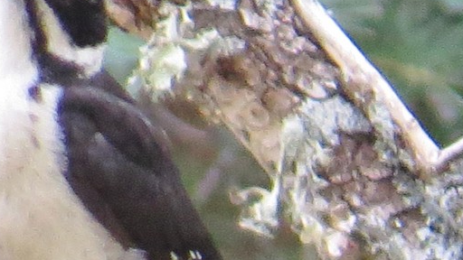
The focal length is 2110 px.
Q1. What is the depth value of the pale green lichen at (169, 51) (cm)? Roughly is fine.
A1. roughly 74 centimeters

